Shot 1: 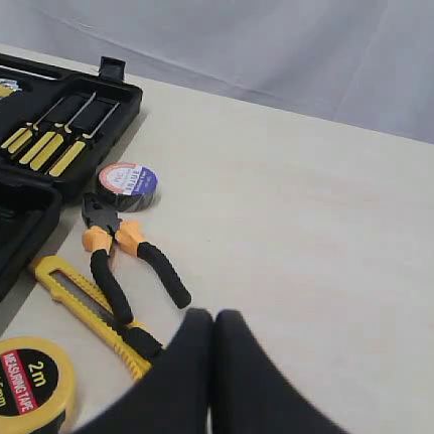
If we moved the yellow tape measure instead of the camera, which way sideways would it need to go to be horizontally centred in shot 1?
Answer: Right
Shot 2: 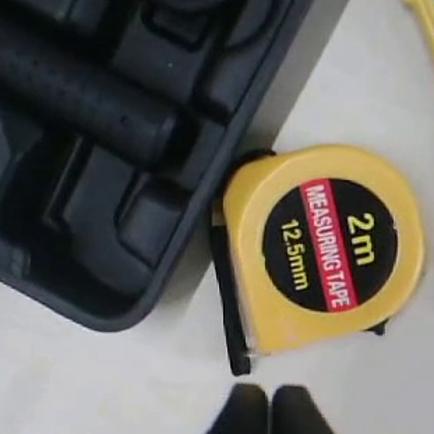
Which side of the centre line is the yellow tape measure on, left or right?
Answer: Right
